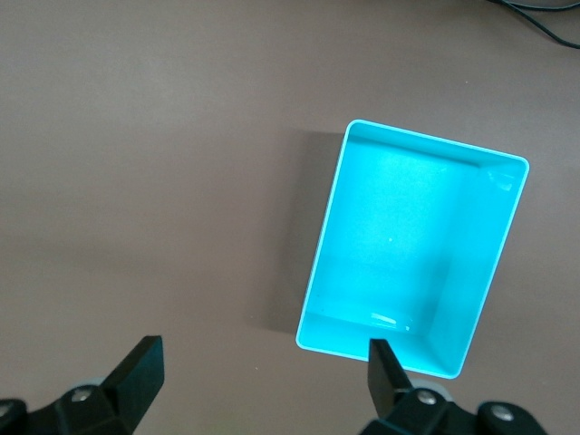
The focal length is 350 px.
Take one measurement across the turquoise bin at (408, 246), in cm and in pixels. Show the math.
Real size ≈ 25.0 cm
Edge pixels: (322, 231), (494, 273)
Apparent size = sqrt((494 - 322)^2 + (273 - 231)^2) = 177 px
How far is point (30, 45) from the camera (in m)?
0.53
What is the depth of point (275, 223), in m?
0.57
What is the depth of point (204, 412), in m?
0.63
